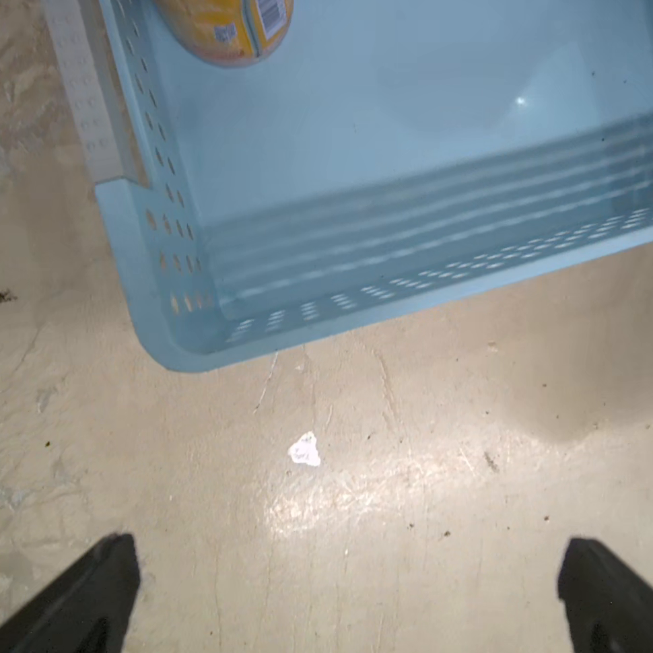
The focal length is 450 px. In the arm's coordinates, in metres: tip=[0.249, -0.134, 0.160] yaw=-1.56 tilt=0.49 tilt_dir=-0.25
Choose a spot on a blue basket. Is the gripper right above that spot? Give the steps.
Blue basket: at (489, 121)
Where the gripper would land: (321, 409)
Offset right in the picture ≈ 0.091 m
Offset up in the picture ≈ 0.144 m
Picture right, in the arm's axes = (cos(yaw), sin(yaw)) = (cos(-1.56), sin(-1.56)) = (0.011, -1.000)
Picture up, in the arm's axes = (-sin(yaw), cos(yaw)) = (1.000, 0.011)
Move = offset right × picture right + offset up × picture up = 0.091 × (0.011, -1.000) + 0.144 × (1.000, 0.011) = (0.145, -0.089) m
Target = tip + move = (0.249, -0.134) + (0.145, -0.089) = (0.394, -0.223) m
Length of the move = √(0.145² + (-0.089)²) = 0.170 m
Lined up (within 0.02 m)? 0.170 ≥ 0.02, so no
